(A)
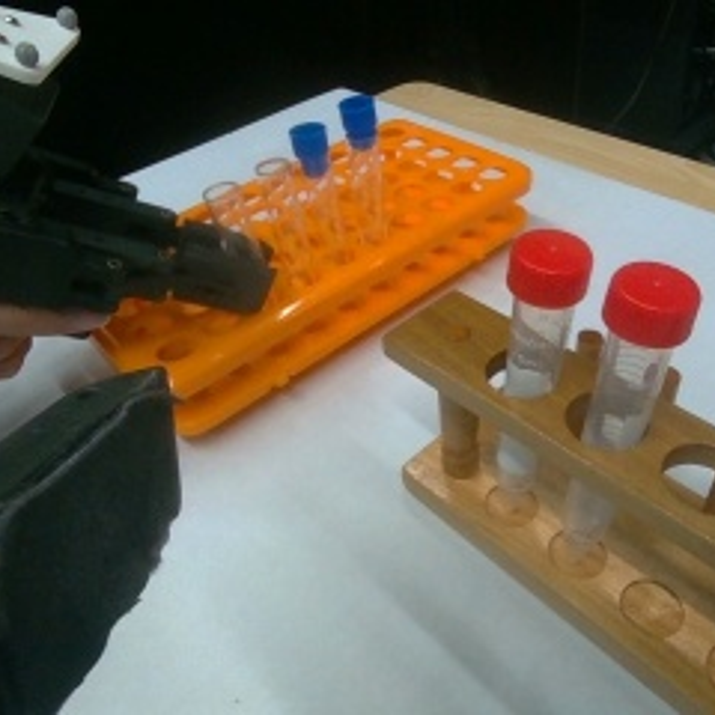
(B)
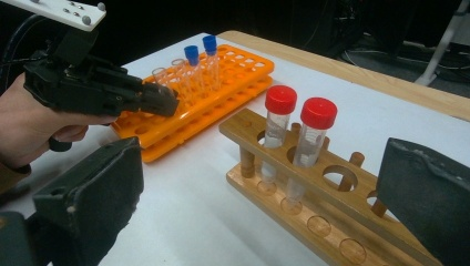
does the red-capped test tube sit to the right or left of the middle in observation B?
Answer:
right
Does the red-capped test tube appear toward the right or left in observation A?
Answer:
right
